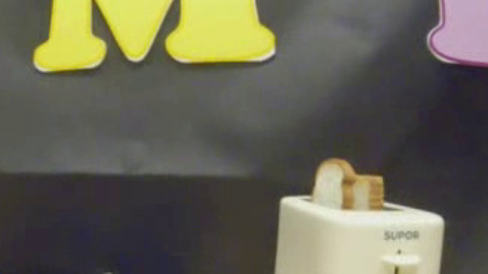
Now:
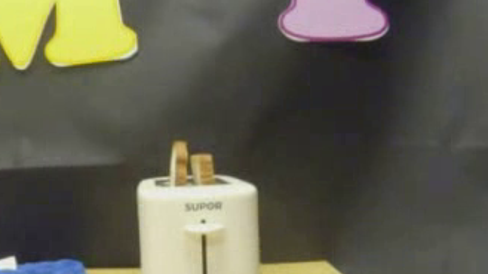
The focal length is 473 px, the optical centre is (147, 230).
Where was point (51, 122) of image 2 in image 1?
[168, 124]
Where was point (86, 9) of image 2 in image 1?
[217, 1]
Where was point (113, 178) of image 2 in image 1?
[235, 192]
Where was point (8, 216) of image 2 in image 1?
[100, 226]
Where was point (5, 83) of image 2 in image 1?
[112, 76]
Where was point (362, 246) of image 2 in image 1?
out of view
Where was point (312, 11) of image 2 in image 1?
[458, 32]
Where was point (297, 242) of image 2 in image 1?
hidden
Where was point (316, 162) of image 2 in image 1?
[449, 188]
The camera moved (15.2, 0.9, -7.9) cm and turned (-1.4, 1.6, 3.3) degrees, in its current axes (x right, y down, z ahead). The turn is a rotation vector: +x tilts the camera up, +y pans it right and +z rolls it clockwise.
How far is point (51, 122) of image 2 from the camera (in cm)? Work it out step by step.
Same point in image 1: (168, 124)
Lens distortion: too large to triangulate
Depth by eye ≈ 70.0 cm
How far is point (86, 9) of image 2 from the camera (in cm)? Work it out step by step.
Same point in image 1: (217, 1)
Lens distortion: too large to triangulate
Depth by eye ≈ 65.5 cm
